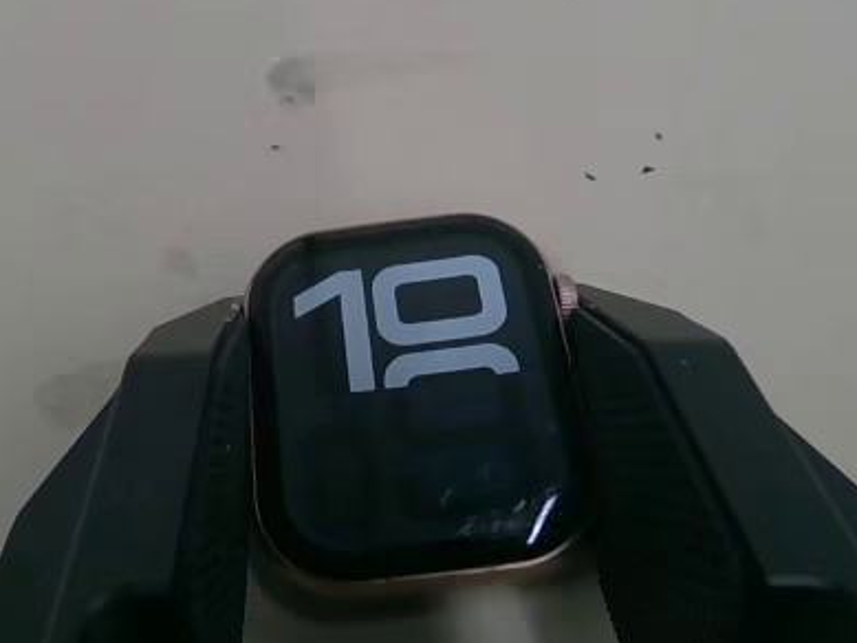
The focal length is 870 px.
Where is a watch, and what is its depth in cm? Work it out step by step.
Location: (415, 397)
Edges: (401, 224), (428, 586)
Apparent size = sqrt((428 - 401)**2 + (586 - 224)**2) = 363 px
Physical size ~ 3.7 cm
Depth = focal length * physical size / apparent size = 870 * 3.7 / 363 = 8.9 cm
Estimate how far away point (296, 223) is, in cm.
11.6
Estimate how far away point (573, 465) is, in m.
0.084
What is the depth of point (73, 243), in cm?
11.6
